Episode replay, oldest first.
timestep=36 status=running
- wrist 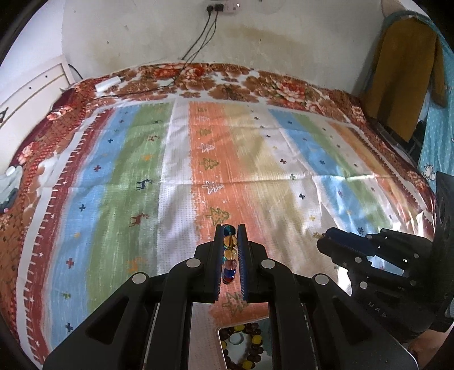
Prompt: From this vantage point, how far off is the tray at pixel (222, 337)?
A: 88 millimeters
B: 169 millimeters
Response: B

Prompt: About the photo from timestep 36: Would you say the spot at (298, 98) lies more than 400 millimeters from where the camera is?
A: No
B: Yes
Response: B

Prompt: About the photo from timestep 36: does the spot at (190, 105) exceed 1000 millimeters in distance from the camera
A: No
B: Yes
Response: A

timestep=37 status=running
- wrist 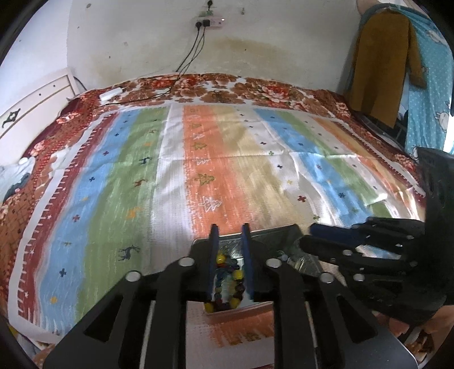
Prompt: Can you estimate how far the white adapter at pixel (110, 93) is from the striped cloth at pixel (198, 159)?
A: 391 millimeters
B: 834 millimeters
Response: B

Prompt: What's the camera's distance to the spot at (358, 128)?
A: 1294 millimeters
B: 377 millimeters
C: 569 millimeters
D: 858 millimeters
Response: D

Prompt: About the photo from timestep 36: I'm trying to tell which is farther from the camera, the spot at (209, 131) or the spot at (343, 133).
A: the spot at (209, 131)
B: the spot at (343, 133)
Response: B

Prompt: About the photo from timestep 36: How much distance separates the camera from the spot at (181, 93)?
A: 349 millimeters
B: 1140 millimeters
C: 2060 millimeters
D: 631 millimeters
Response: D

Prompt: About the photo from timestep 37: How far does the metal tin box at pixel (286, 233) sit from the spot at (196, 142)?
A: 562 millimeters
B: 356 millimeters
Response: B

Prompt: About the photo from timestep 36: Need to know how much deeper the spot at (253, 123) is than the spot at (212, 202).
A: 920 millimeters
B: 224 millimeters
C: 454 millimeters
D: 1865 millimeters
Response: B

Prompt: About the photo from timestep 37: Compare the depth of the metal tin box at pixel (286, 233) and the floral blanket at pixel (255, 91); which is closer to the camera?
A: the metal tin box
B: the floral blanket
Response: A

